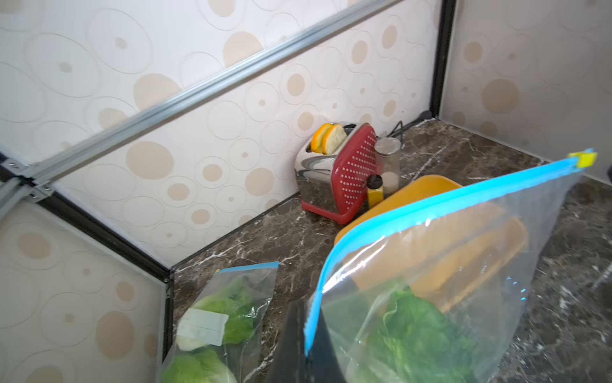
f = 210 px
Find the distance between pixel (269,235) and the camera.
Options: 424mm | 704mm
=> 704mm
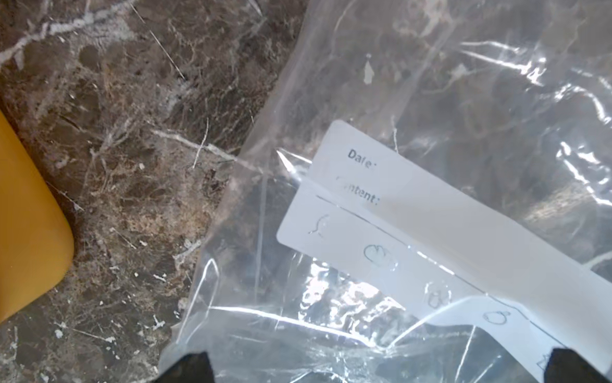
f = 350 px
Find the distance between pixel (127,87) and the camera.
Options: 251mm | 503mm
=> 251mm
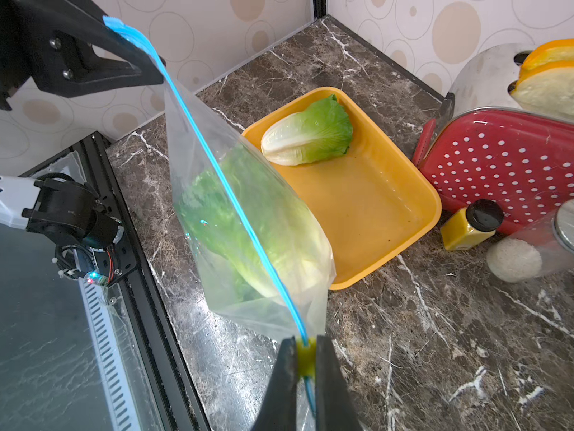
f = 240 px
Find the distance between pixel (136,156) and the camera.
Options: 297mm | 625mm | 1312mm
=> 625mm
